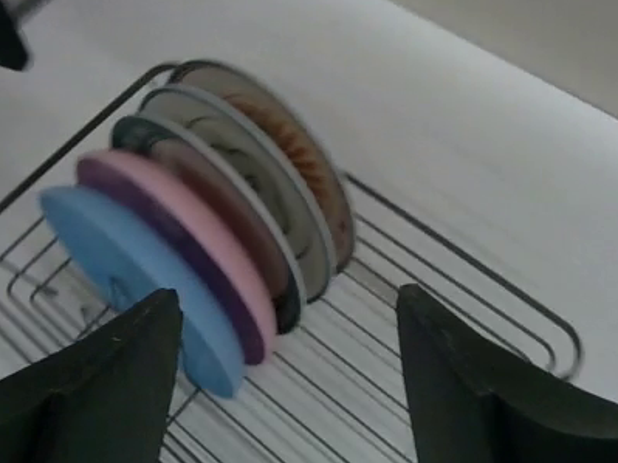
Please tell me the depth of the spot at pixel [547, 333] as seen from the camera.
52 centimeters
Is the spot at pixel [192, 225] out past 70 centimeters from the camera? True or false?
false
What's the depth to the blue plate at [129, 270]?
40 centimeters
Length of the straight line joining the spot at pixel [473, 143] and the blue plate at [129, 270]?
36 centimeters
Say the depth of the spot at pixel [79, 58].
67 centimeters
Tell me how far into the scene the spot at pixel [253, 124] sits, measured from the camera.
40 centimeters
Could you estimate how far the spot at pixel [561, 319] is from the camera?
52 centimeters
